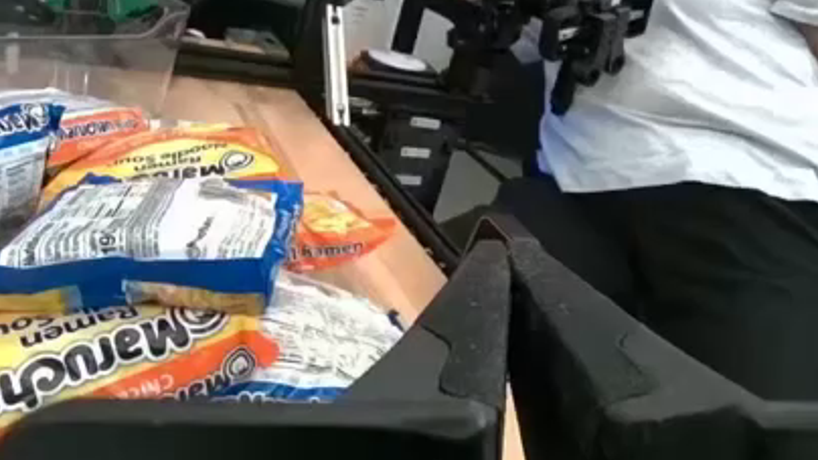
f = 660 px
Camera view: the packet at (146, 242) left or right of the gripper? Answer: left
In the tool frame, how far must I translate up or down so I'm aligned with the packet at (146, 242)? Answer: down by 2.5 inches
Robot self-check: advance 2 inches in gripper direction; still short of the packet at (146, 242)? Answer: yes
